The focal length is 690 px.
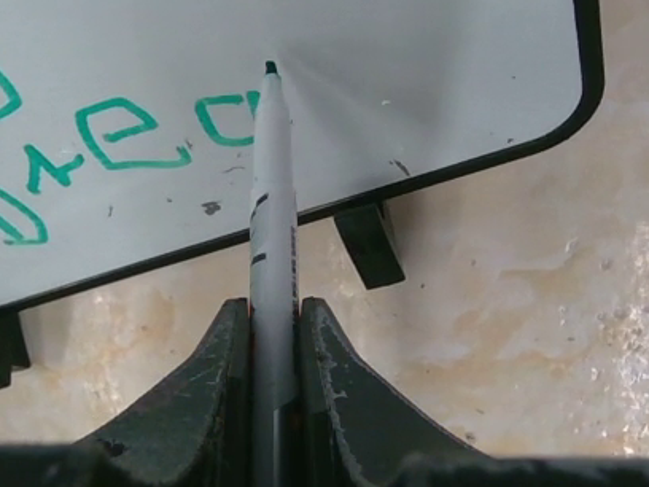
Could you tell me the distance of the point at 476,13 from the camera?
0.543ft

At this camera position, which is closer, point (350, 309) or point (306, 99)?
point (306, 99)

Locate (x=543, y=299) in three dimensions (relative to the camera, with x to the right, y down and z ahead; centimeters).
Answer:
(7.0, 1.8, 22.3)

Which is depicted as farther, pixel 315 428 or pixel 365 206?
pixel 365 206

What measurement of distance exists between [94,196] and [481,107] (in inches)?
4.59

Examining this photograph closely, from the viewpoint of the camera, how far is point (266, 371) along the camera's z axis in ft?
0.351

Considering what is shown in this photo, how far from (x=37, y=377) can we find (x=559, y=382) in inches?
7.63

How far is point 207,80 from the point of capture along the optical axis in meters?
0.174

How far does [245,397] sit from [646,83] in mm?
177

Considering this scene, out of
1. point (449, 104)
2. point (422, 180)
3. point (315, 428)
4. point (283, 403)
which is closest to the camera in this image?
point (315, 428)

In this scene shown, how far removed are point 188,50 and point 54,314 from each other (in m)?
0.143

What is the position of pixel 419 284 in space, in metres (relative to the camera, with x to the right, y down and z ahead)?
(0.031, 0.013, 0.232)

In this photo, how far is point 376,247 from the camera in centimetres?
20.6

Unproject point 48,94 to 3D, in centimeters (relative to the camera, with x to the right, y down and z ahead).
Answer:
(-7.1, -3.8, 17.3)

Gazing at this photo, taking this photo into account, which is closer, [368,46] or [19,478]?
[19,478]

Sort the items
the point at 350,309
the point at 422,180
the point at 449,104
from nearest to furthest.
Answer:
the point at 449,104 → the point at 422,180 → the point at 350,309

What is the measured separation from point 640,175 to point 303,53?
4.50 inches

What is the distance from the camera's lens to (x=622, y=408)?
22.1 centimetres

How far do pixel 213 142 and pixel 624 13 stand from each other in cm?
13.1

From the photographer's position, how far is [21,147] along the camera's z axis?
0.187 m

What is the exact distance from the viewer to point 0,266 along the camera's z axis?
0.746 ft

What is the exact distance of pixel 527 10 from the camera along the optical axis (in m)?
0.166

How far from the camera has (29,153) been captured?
0.189m
